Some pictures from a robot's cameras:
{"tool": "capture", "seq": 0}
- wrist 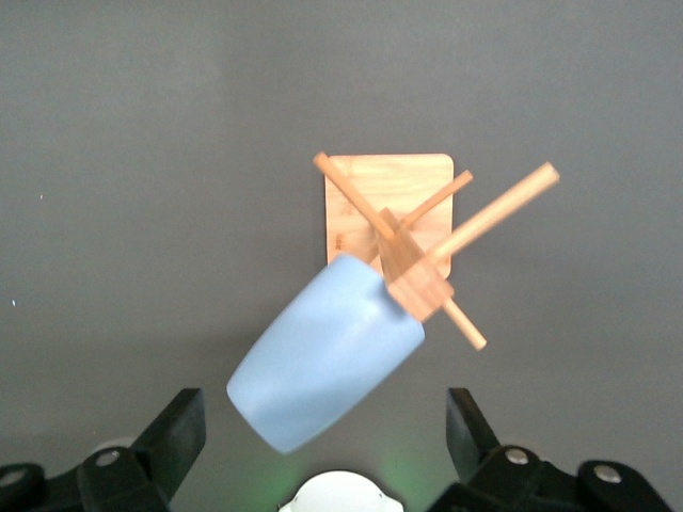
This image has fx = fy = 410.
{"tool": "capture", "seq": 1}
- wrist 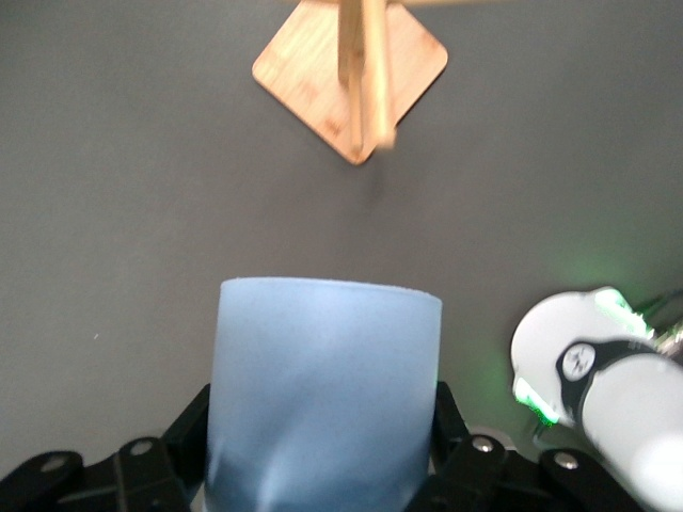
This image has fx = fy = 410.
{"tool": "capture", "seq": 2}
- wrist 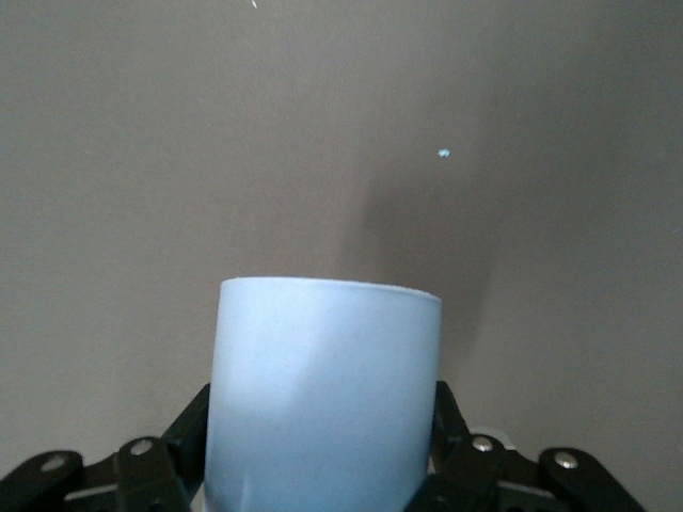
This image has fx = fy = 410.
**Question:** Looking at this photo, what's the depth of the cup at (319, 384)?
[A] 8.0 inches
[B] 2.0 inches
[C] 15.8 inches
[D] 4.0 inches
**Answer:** D

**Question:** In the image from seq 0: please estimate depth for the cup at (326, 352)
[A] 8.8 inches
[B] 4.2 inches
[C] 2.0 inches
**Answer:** A

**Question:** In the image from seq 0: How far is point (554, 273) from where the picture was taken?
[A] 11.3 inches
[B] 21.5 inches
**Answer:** B

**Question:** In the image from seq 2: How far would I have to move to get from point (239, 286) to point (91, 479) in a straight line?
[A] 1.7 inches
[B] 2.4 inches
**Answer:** B

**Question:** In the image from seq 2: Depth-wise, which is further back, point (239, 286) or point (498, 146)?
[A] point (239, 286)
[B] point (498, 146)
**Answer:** B

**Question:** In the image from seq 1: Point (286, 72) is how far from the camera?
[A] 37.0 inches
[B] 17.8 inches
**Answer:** B

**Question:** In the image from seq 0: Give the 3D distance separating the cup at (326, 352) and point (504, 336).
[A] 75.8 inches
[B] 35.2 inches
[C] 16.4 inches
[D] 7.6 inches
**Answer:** C

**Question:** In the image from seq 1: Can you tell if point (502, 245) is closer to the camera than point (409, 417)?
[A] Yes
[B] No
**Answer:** B

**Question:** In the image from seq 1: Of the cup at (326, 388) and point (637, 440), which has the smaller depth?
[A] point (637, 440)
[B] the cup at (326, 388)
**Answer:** B

